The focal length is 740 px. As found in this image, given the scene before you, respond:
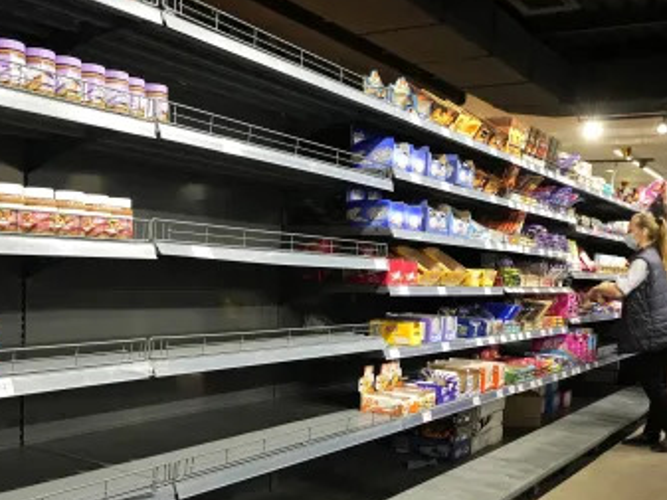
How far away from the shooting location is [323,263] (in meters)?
2.95

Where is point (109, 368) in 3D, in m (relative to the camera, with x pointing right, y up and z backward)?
(-0.63, -0.33, -2.01)

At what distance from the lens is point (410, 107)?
11.9ft

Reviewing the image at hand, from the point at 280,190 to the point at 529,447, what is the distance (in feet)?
7.92

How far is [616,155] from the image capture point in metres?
12.7

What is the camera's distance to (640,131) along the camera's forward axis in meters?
10.8

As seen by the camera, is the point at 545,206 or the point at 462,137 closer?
the point at 462,137

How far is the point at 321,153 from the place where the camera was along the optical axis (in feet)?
11.7

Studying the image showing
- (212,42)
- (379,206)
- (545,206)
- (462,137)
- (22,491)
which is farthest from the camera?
(545,206)

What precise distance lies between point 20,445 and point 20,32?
4.39 ft

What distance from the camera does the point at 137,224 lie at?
2803 mm

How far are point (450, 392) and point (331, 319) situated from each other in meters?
0.72

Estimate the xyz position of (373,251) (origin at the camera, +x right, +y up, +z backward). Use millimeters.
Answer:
(180, -16, -3494)

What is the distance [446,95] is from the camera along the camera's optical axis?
834 cm

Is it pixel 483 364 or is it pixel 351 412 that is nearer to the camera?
pixel 351 412

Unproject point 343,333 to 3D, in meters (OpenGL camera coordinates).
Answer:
(0.04, -0.41, -3.56)

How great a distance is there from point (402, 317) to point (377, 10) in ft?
9.07

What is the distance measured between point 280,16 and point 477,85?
2.64m

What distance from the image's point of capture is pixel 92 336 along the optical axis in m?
2.61

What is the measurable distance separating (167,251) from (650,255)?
15.0 ft

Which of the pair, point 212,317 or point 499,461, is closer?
point 212,317

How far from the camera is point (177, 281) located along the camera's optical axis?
3.00 m

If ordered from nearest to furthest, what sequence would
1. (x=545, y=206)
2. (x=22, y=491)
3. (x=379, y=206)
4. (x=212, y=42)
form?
1. (x=22, y=491)
2. (x=212, y=42)
3. (x=379, y=206)
4. (x=545, y=206)
